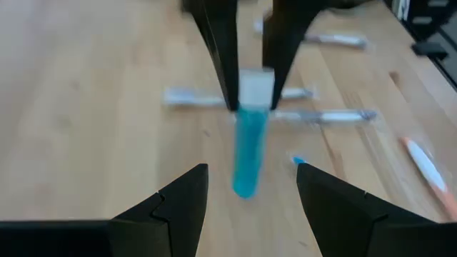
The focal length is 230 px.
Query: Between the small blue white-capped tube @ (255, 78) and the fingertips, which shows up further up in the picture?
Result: The small blue white-capped tube @ (255, 78).
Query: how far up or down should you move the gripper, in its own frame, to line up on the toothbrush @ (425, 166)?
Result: Down: 68 millimeters.
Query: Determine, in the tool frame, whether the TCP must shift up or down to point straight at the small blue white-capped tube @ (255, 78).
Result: Up.
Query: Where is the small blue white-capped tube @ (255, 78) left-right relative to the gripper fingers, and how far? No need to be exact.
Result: Right: 5 millimeters.
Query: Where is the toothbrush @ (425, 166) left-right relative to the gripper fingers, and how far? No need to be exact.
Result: Right: 206 millimeters.
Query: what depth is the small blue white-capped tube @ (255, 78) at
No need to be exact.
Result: 139 millimeters.
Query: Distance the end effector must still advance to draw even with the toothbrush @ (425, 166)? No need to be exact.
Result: 128 millimeters.
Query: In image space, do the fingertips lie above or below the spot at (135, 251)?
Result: Above.
